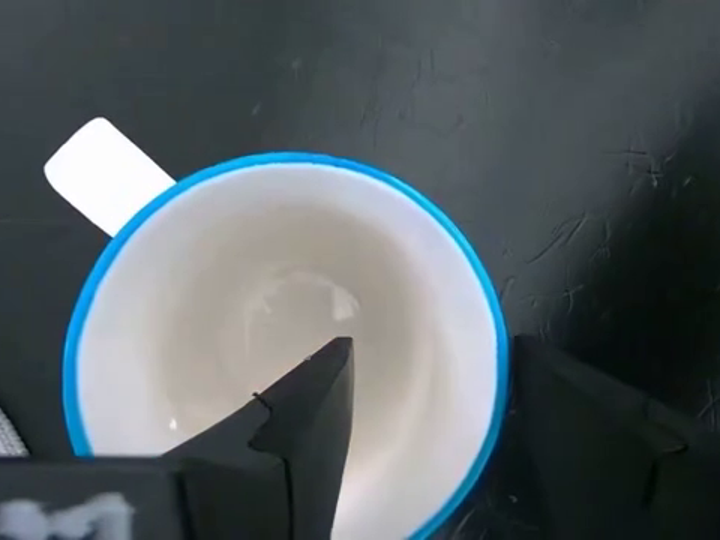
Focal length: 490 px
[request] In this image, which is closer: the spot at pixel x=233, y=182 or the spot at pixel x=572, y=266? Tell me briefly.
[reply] The nearer one is the spot at pixel x=233, y=182.
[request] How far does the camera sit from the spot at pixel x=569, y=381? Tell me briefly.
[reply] Roughly 7.7 centimeters from the viewpoint.
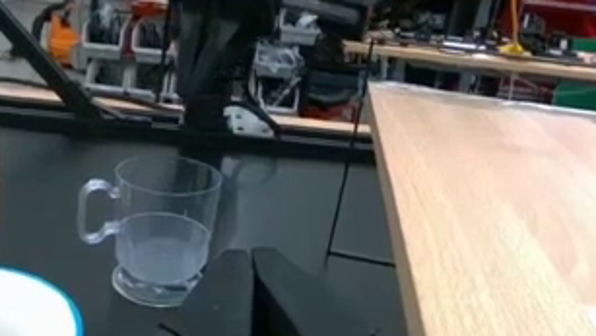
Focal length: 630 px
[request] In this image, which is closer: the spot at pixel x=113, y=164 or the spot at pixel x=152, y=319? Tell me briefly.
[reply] The nearer one is the spot at pixel x=152, y=319.
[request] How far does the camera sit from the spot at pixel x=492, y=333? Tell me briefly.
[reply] Roughly 18.1 centimeters from the viewpoint.
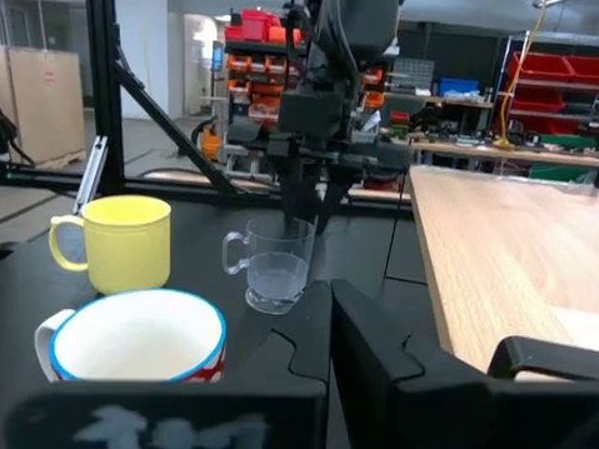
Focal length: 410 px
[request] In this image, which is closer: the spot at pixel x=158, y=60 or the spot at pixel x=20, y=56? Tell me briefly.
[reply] The nearer one is the spot at pixel x=20, y=56.
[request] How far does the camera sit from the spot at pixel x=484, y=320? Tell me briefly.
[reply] Roughly 17.2 centimeters from the viewpoint.
